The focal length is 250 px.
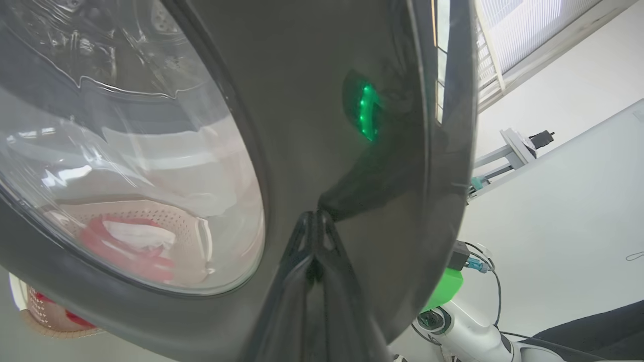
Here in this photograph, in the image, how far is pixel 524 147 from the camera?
140.2cm

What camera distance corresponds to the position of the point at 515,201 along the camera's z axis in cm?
127.9

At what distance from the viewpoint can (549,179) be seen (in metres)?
1.20

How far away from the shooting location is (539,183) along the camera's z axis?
122.7 centimetres

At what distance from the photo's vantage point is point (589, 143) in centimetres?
111.7

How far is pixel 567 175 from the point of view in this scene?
114.9 cm
